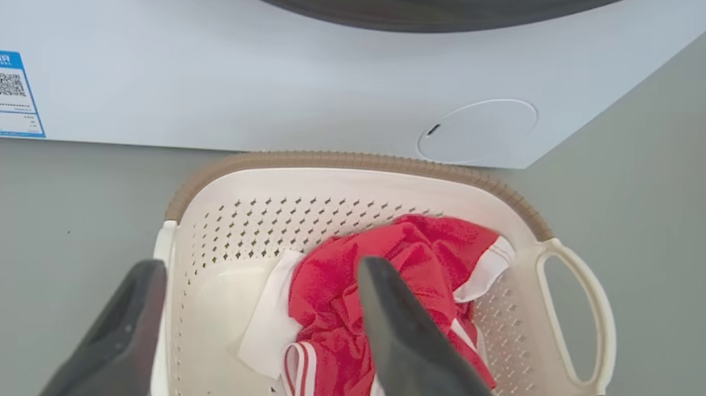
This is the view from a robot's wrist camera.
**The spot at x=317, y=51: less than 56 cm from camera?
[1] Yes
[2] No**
1

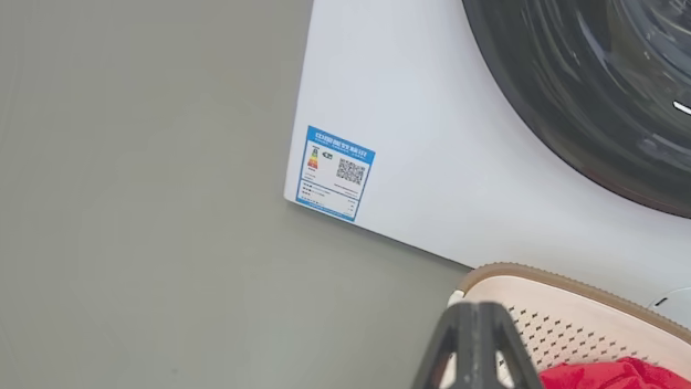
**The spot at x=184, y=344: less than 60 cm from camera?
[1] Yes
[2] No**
1

